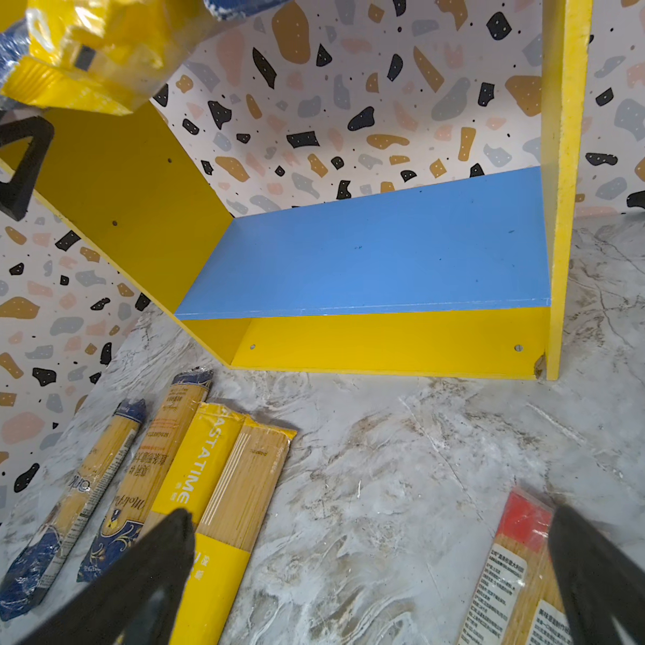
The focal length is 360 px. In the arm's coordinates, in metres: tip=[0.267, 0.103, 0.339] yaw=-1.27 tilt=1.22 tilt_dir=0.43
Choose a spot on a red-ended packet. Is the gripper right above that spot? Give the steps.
Red-ended packet: at (514, 614)
Spot straight below the gripper: (485, 621)
Offset right in the image ~ 0.024 m
Offset up in the image ~ 0.004 m
Image right, in the arm's axes = (cos(yaw), sin(yaw)) = (cos(-1.27), sin(-1.27)) = (0.296, -0.955)
Image up, in the arm's axes = (-sin(yaw), cos(yaw)) = (0.955, 0.296)
Move = offset right * image right + offset up * image up = 0.024 * (0.296, -0.955) + 0.004 * (0.955, 0.296) = (0.011, -0.022) m
Goal = tip + move = (0.267, 0.103) + (0.011, -0.022) = (0.278, 0.081) m
Length of the move = sqrt(0.011**2 + (-0.022)**2) = 0.025 m
Lined up (within 0.02 m)? 0.025 >= 0.02, so no
